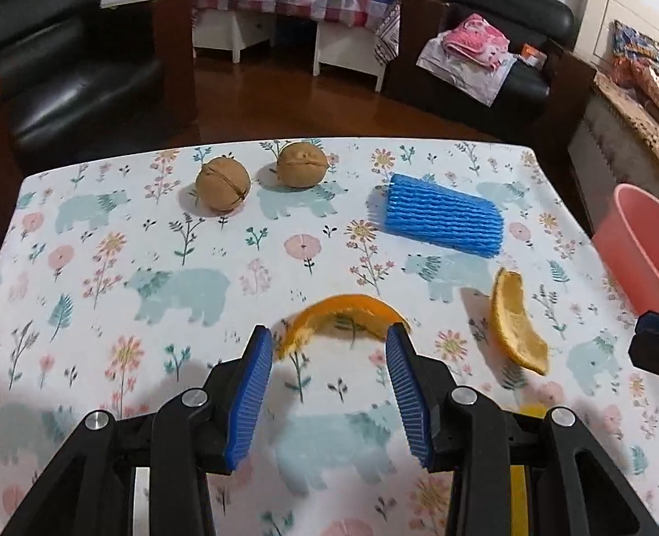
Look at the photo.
What's the camera's distance to the point at x=196, y=78, in cm?
Answer:
151.7 centimeters
How far does the camera sit from the point at x=436, y=489, in cm?
Answer:
13.1 centimeters
How far would I have to move to get from the point at x=196, y=78 to the point at x=440, y=201 in a straight line, in cm?
Answer:
179.0 centimeters
Tell me the distance from the viewpoint to the point at x=440, y=201. Give it in cm.
Answer:
23.0 centimeters
